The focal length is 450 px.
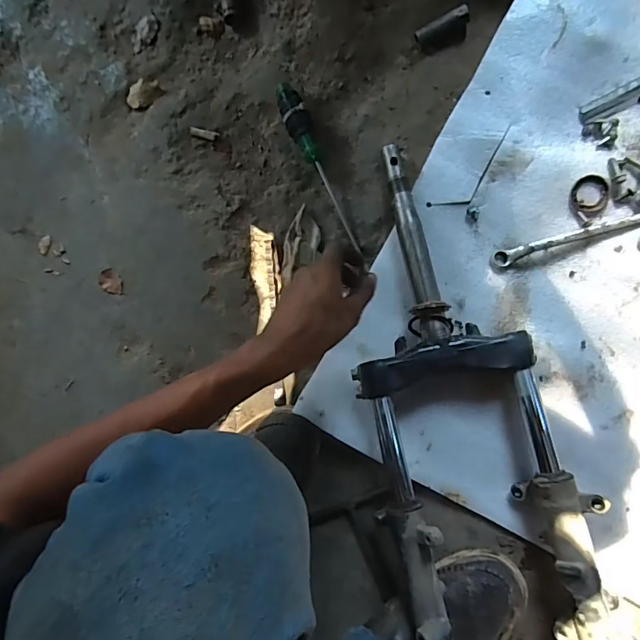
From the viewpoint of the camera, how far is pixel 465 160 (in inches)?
22.52

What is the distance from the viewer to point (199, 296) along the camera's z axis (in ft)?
1.969

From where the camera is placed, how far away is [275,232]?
1.967ft

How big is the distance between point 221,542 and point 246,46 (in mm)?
679

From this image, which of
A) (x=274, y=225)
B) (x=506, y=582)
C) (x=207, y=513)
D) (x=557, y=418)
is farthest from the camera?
(x=274, y=225)

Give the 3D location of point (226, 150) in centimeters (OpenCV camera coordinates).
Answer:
(-13.0, -23.6, 62.3)

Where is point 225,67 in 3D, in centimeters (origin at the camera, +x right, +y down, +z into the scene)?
(-13.5, -35.9, 63.6)

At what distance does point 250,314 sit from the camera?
59.1 centimetres

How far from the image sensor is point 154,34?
2.116 ft

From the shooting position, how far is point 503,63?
0.559m

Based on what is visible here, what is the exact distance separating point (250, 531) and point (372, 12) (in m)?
0.677

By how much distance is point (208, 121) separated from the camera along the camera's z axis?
625 mm

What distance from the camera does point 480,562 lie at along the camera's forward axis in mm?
492

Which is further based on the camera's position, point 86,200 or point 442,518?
point 86,200

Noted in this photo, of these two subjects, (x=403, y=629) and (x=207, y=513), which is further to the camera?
(x=403, y=629)

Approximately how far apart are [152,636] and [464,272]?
0.509 metres

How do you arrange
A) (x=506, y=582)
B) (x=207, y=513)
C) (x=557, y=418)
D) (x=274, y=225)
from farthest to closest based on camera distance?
(x=274, y=225) → (x=557, y=418) → (x=506, y=582) → (x=207, y=513)

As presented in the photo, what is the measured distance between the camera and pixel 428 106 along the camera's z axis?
1.916 feet

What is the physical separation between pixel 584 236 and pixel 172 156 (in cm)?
54.4

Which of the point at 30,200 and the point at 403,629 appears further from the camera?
the point at 30,200

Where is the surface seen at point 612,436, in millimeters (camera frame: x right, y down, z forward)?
(332, 133, 508)

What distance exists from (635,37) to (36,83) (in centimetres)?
80.9

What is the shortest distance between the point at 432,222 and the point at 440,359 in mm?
179
